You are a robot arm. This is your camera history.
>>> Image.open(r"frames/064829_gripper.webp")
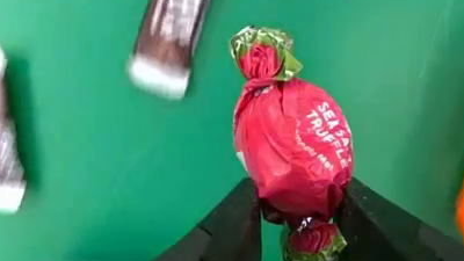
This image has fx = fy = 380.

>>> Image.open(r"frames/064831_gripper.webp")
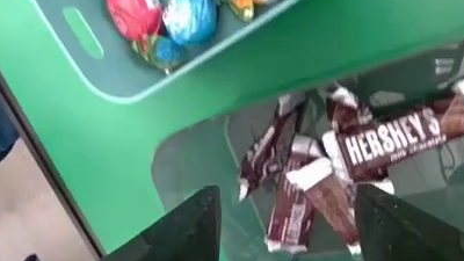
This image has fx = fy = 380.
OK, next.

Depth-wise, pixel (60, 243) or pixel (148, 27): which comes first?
Pixel (148, 27).
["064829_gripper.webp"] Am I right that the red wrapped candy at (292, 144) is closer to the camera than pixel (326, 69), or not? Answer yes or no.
Yes.
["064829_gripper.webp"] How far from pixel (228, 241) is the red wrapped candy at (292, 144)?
3.2 centimeters.
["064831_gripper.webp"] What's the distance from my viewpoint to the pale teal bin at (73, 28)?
23.6 centimeters.
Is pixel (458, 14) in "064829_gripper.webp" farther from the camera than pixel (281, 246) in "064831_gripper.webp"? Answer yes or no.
No.
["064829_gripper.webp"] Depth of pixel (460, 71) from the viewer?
17.0 centimeters.
